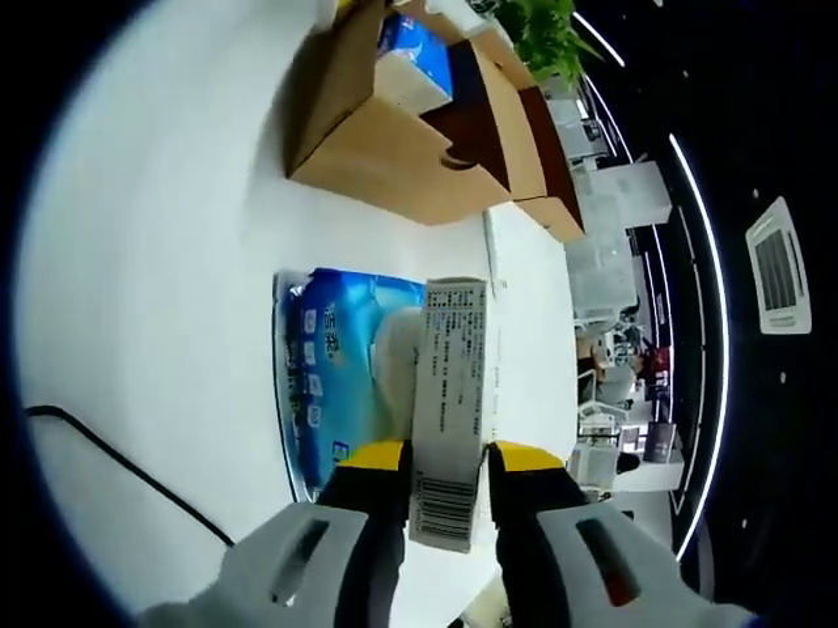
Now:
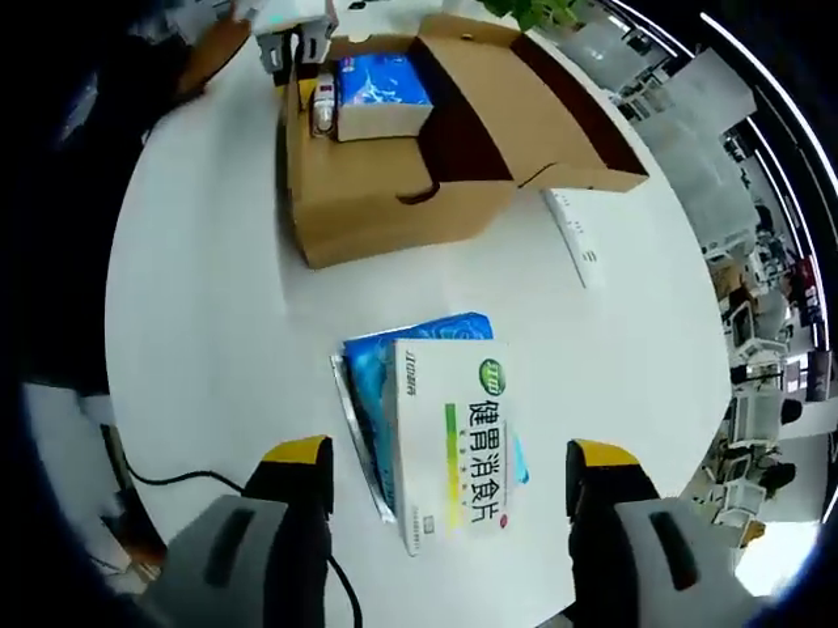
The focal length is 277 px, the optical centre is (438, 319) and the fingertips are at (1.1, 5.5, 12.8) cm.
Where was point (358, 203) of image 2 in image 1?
[415, 132]
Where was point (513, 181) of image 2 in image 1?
[510, 194]
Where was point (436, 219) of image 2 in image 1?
[433, 192]
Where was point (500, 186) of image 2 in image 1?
[502, 193]
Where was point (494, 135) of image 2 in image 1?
[502, 151]
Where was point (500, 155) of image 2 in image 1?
[505, 167]
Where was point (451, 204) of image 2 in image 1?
[459, 186]
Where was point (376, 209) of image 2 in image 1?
[418, 150]
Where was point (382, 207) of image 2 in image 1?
[424, 151]
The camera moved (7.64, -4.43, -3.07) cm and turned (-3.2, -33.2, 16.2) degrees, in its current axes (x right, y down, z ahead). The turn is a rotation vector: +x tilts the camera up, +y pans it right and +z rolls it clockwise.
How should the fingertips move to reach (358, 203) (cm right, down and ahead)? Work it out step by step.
In image 1: (415, 132)
Lens distortion: large, but it has little effect on this depth
Without the rotation = (415, 132) rotated by (3.2, 33.2, -16.2) degrees = (523, 86)
Disparity in x = 523 - 358 = 165 px
Pixels from centre = 523 - 438 = 85 px
Depth = (focal length * move right - pixels from centre * move ahead) / disparity = (277 * 7.64 - 85 * (-3.07)) / 165 = (2116.28 - (-260.95)) / 165 = 2377.23 / 165 = 14.4 cm
Right of the camera ~ -4.6 cm
Down from the camera ~ -6.6 cm
From the fingertips = (right, down, depth) - fingertips = (-4.6, -6.6, 14.4) - (1.1, 5.5, 12.8) = (-5.7, -12.1, 1.6) cm
Would closing now pinch that exact spot? no
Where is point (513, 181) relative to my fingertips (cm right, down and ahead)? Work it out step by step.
In image 1: (510, 194)
Lens distortion: large, but it has little effect on this depth
Without the rotation = (510, 194) rotated by (3.2, 33.2, -16.2) degrees = (679, 72)
Disparity in x = 679 - 513 = 166 px
Pixels from centre = 679 - 438 = 241 px
Depth = (focal length * move right - pixels from centre * move ahead) / disparity = (277 * 7.64 - 241 * (-3.07)) / 166 = (2116.28 - (-739.87)) / 166 = 2856.15 / 166 = 17.2 cm
Right of the camera ~ 5.3 cm
Down from the camera ~ -9.7 cm
From the fingertips = (right, down, depth) - fingertips = (5.3, -9.7, 17.2) - (1.1, 5.5, 12.8) = (4.2, -15.2, 4.4) cm
Would closing now pinch that exact spot? no
